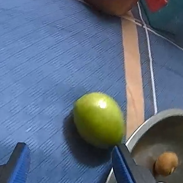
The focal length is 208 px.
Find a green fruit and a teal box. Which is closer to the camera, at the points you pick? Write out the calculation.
Green fruit: pixel (99, 119), depth ≈ 15.8 cm
Teal box: pixel (173, 3), depth ≈ 24.1 cm
Depths: 15.8 < 24.1
Closer to the camera: green fruit
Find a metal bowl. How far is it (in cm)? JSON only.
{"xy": [167, 122], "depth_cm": 19.8}
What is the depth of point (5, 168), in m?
0.093
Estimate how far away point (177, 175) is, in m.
0.220
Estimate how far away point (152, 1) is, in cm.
27.4
